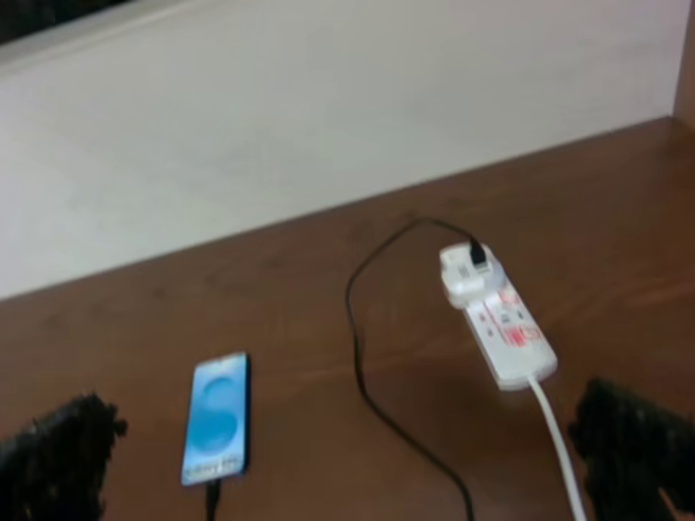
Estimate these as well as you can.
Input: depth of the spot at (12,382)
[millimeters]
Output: 673 mm
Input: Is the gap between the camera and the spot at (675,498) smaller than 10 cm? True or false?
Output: True
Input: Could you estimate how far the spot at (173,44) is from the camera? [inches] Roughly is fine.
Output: 24 in
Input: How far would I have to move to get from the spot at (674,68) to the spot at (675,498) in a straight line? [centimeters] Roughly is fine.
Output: 89 cm
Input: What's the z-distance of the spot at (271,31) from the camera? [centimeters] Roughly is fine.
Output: 63 cm
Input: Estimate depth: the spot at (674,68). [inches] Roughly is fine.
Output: 29 in
